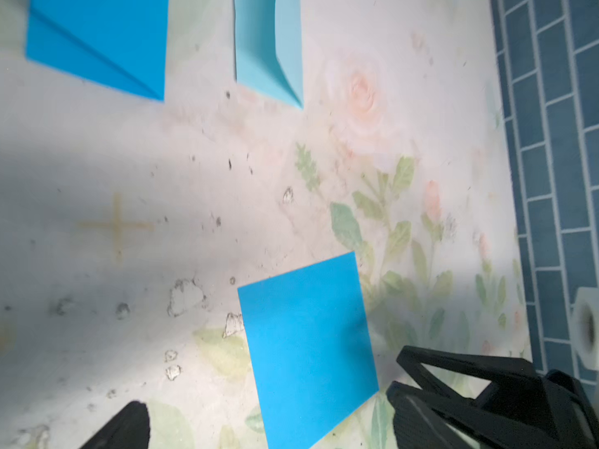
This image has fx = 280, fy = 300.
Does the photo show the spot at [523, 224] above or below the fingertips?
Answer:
above
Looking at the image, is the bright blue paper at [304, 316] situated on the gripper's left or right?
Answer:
right
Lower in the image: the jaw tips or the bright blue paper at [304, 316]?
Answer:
the jaw tips
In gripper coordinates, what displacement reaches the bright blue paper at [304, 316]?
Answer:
right by 0.024 m; down by 0.051 m; forward by 0.102 m
